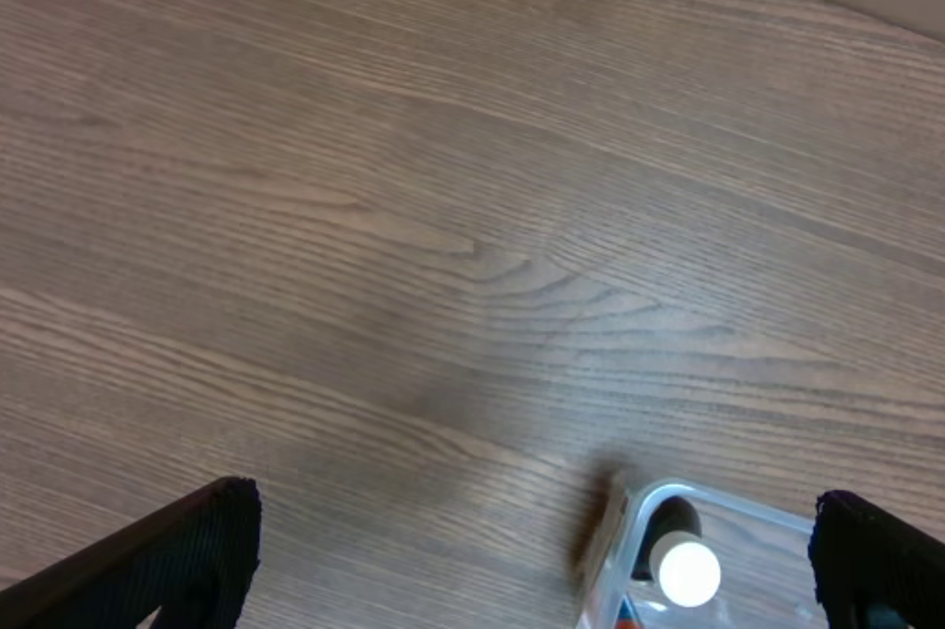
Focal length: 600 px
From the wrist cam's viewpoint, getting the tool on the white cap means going down.
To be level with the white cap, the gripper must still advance 12.5 centimeters.
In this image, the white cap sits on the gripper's right.
